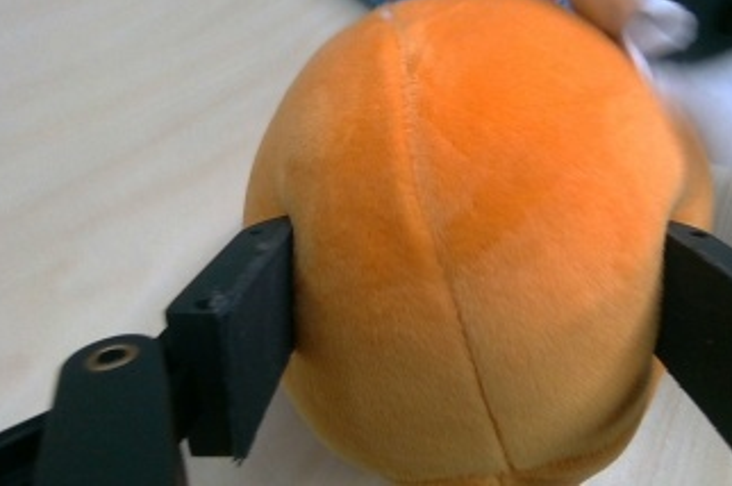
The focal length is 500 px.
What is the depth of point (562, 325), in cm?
7.5
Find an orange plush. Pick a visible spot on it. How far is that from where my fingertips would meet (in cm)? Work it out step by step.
Where the fingertips would meet: at (467, 246), depth ≈ 11.4 cm
Orange plush: at (480, 169), depth ≈ 7.6 cm
Forward = object depth − fingertip depth = 7.6 − 11.4 = -3.8 cm
Right of the fingertips ≈ -0.1 cm
Down from the fingertips ≈ -1.4 cm
Straight-line distance = √(forward² + right² + down²) = √((-3.8)² + (-0.1)² + (-1.4)²) = 4.1 cm
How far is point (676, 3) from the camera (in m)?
0.10
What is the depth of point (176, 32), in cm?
26.2
